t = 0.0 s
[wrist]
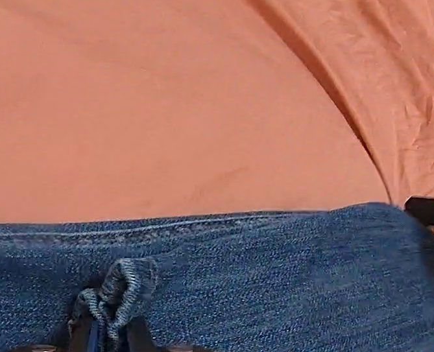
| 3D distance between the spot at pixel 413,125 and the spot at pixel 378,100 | 2 inches |
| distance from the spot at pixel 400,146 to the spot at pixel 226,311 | 10 inches |
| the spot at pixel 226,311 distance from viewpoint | 7 inches |
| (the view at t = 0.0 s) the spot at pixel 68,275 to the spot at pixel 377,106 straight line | 13 inches |
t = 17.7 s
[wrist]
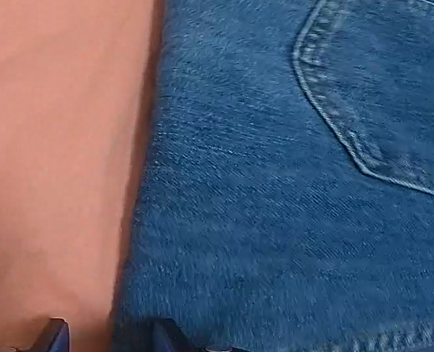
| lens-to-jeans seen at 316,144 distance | 8 inches |
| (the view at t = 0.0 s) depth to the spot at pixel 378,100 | 16 inches |
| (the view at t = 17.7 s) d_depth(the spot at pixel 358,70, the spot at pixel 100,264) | 2 inches |
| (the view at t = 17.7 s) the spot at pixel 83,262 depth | 7 inches |
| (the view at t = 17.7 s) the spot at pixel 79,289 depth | 6 inches |
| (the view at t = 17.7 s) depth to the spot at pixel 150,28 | 8 inches |
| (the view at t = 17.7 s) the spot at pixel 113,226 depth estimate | 7 inches |
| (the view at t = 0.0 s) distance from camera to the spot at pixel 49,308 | 5 inches |
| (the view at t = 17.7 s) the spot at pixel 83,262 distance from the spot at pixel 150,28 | 4 inches |
